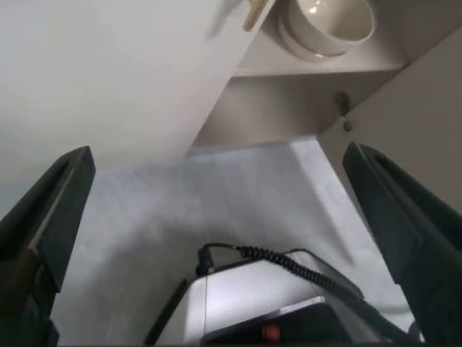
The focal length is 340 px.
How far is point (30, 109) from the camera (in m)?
0.45
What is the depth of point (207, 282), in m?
0.57
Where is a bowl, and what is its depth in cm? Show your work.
Position in the image: (327, 17)
Opposite edges: (280, 19), (374, 19)
Apparent size = 374 - 280 = 94 px
Actual size ~ 16.1 cm
Depth = focal length * actual size / apparent size = 340 * 16.1 / 94 = 58.2 cm
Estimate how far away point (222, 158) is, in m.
0.93
